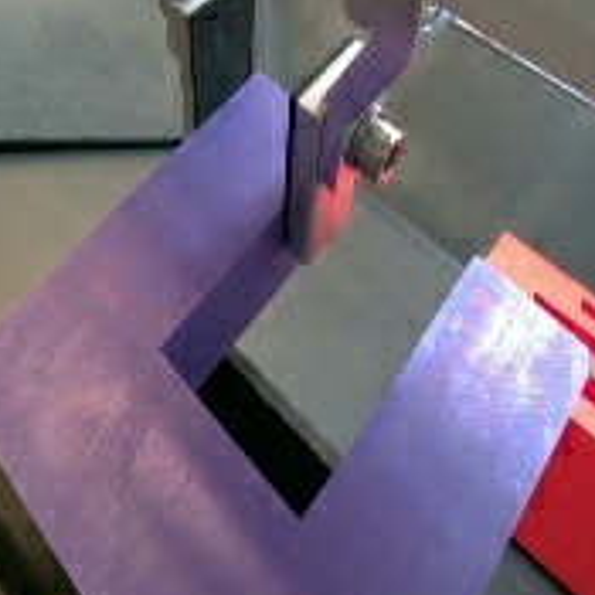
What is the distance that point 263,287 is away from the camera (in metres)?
0.20

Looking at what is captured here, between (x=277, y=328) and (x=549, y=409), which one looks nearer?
(x=549, y=409)

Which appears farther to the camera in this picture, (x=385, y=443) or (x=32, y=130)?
(x=32, y=130)

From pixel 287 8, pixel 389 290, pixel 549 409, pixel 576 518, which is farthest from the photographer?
pixel 287 8

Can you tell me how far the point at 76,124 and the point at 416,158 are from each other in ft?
1.14

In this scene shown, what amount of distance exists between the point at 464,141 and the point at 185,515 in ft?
1.52

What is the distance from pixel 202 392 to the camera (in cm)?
15.9

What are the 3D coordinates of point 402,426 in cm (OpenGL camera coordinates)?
(3.0, -2.8, -15.6)

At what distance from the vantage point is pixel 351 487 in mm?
148

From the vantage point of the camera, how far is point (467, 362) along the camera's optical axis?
0.17m

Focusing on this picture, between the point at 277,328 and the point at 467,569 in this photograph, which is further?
the point at 277,328

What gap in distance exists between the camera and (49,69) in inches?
12.00

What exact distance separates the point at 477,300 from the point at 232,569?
9.8 centimetres

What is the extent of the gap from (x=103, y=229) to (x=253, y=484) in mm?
83

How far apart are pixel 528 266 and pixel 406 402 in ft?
0.91

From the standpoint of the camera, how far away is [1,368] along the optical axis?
0.15 meters

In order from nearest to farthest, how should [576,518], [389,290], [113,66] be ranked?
1. [576,518]
2. [113,66]
3. [389,290]

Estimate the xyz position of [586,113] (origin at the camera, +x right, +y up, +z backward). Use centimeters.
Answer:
(25.4, 12.2, -49.8)

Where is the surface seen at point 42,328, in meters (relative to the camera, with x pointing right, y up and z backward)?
(-0.080, -0.007, -0.158)

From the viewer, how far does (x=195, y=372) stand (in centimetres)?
18.6

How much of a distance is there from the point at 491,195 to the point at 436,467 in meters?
0.42

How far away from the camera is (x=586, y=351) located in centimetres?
17.4

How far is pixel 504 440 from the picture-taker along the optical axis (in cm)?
15.7
